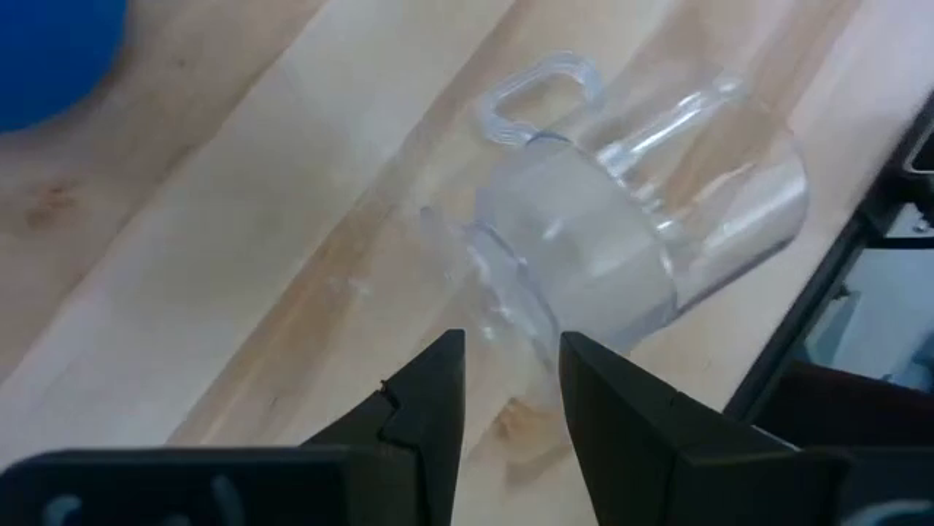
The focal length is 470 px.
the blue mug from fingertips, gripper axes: 0.107 m to the left; 0.070 m up; 0.021 m forward
